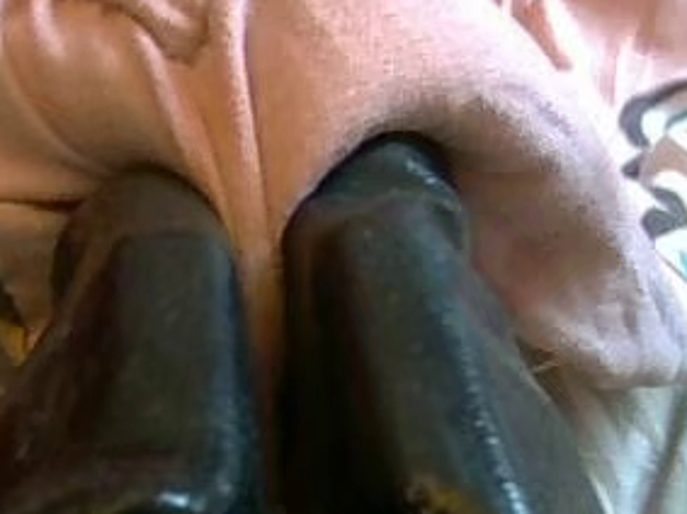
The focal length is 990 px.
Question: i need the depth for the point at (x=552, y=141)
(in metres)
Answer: 0.098 metres

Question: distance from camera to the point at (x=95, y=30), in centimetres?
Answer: 9.2 centimetres

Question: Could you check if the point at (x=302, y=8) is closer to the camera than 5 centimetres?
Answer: no

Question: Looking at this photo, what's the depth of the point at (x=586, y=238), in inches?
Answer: 4.5 inches

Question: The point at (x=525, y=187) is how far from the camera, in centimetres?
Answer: 10.2 centimetres

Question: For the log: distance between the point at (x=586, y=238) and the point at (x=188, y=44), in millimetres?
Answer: 52 millimetres

